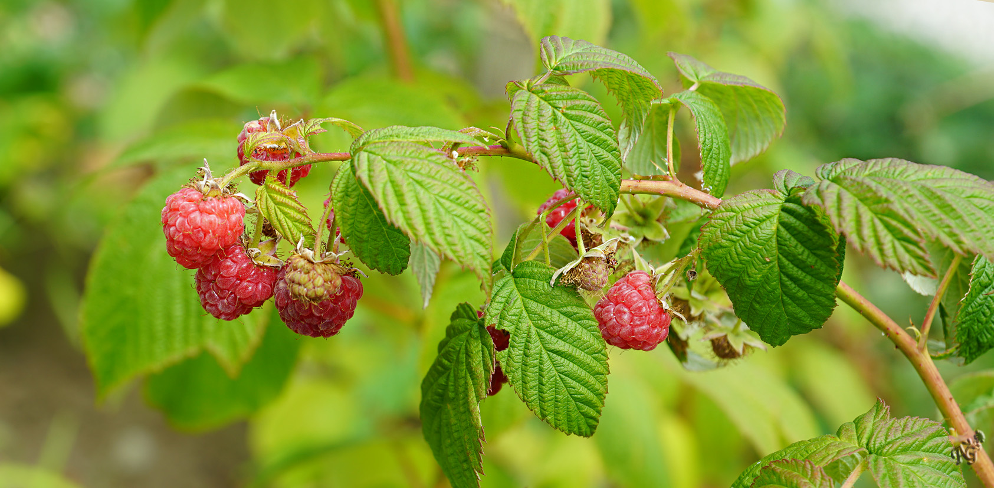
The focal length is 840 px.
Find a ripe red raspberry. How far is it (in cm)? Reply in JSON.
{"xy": [320, 310], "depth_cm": 18.6}
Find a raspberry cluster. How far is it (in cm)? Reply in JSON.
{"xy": [256, 268], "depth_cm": 19.3}
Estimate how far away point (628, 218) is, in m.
0.226
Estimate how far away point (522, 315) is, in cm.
18.8
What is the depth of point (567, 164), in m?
0.186
